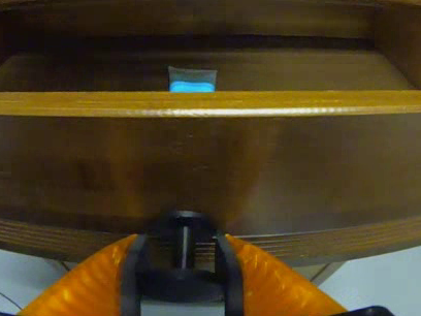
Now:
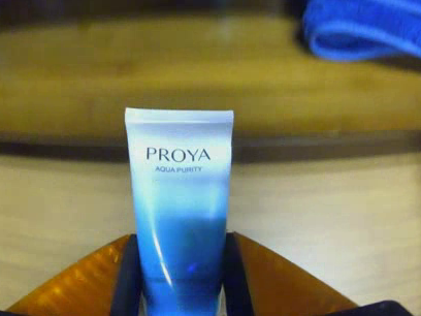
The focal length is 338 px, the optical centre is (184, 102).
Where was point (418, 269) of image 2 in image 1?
out of view
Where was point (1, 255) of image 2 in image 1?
out of view
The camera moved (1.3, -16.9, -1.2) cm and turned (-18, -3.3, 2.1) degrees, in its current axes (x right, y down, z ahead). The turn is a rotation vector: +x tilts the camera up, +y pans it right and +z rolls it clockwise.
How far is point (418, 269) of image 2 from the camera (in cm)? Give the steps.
Same point in image 1: out of view, so can't triangulate
Depth ~ 20.7 cm
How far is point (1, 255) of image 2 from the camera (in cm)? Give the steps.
Same point in image 1: out of view, so can't triangulate
Depth ~ 25.6 cm
